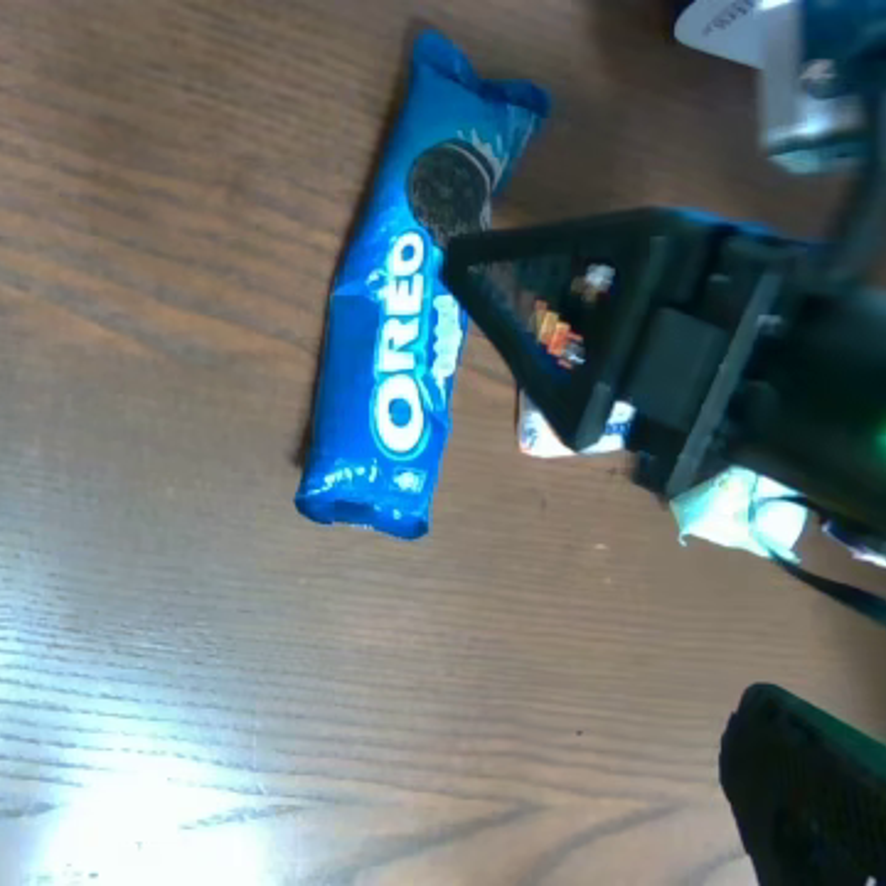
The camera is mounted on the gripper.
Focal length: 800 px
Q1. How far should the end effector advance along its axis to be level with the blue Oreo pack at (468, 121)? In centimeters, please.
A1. 26.1 cm

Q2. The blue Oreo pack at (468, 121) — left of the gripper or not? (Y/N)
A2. N

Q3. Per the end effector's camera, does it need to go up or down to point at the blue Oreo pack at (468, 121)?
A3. up

